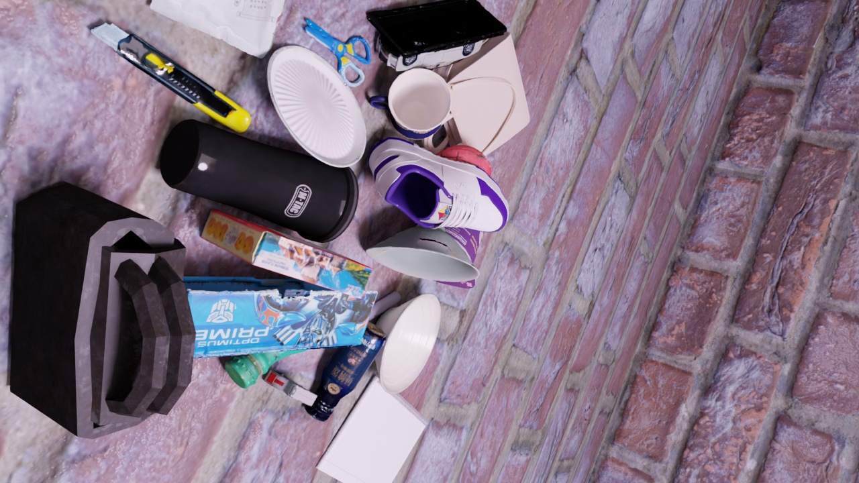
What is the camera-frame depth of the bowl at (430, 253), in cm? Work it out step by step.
Edge pixels: (366, 250), (479, 274)
Real size across the view ≈ 17.4 cm
Size in pixels = sqrt((479 - 366)^2 + (274 - 250)^2) = 116 px
Focal length ≈ 620 px
Distance = focal length * real size / size in pixels = 620 * 17.4 / 116 = 93.0 cm
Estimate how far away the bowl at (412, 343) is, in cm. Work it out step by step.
Edge pixels: (408, 301), (406, 389)
Real size across the view ≈ 14.7 cm
Size in pixels = sqrt((408 - 406)^2 + (389 - 301)^2) = 88 px
Distance = focal length * real size / size in pixels = 620 * 14.7 / 88 = 103.6 cm
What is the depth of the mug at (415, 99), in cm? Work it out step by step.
Edge pixels: (394, 126), (445, 79)
Real size across the view ≈ 9.9 cm
Size in pixels = sqrt((445 - 394)^2 + (126 - 79)^2) = 69 px
Distance = focal length * real size / size in pixels = 620 * 9.9 / 69 = 89.0 cm
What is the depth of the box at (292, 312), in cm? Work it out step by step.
Edge pixels: (188, 301), (375, 301)
Real size across the view ≈ 21.9 cm
Size in pixels = 375 - 188 = 187 px
Distance = focal length * real size / size in pixels = 620 * 21.9 / 187 = 72.6 cm
